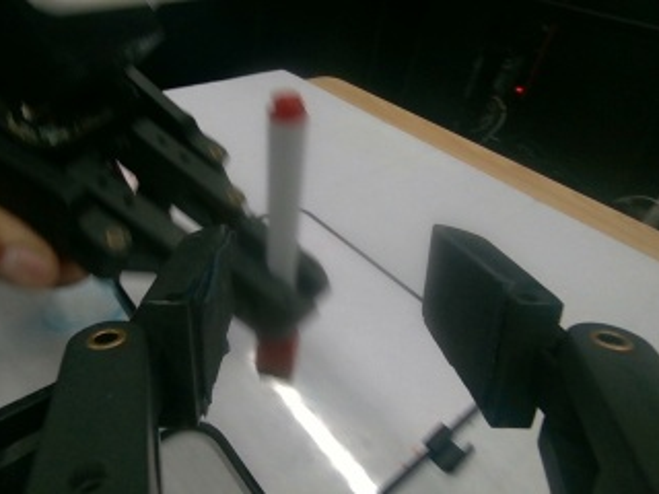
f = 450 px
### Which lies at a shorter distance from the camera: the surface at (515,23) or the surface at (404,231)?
The surface at (404,231)

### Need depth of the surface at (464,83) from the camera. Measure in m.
Approx. 1.80 meters

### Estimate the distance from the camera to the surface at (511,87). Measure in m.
Approx. 1.93 meters

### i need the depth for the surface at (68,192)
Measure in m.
Approx. 0.14 meters

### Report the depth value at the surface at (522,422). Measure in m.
Approx. 0.08 meters

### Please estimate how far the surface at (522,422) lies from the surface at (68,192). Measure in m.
Approx. 0.14 meters

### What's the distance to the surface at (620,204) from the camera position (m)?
Approx. 1.68 meters

